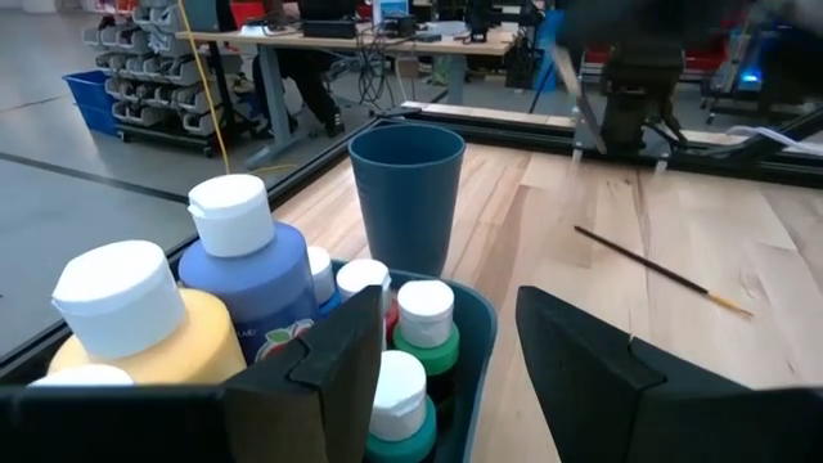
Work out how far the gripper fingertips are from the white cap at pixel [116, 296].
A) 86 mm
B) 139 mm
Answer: A
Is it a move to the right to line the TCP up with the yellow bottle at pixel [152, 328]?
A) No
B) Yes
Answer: A
